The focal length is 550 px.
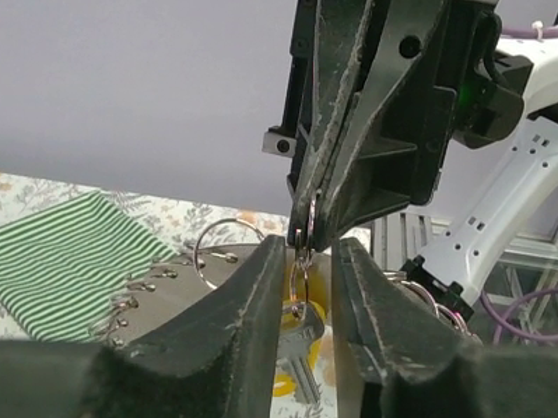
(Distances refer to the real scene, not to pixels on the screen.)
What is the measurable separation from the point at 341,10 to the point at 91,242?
62.7cm

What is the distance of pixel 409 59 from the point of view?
0.186 metres

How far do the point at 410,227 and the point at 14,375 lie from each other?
83.8cm

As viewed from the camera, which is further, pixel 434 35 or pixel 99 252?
pixel 99 252

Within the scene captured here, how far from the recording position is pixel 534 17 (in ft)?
2.201

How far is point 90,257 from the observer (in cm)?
72.4

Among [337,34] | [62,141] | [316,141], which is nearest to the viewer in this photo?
[316,141]

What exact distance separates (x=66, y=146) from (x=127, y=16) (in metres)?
0.254

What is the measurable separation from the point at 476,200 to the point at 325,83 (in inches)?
15.36

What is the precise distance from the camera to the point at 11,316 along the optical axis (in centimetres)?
64.8

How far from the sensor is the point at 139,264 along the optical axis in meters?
0.718

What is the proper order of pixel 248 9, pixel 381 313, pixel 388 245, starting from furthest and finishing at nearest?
pixel 388 245 > pixel 248 9 > pixel 381 313

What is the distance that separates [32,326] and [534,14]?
717 millimetres

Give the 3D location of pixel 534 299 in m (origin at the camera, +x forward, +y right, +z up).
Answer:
(0.738, 0.357, -0.127)

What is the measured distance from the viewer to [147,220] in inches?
31.91

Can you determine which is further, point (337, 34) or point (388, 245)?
point (388, 245)

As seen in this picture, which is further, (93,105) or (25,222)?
(93,105)

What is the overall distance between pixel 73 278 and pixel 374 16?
0.595 metres

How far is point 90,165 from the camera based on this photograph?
0.912 metres

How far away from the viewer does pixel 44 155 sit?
3.003 ft

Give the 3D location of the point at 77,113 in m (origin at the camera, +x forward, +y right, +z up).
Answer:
(0.862, -0.313, 0.149)

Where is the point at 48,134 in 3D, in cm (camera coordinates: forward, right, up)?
(89.1, -36.9, 12.0)

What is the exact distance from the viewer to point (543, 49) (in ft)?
1.261
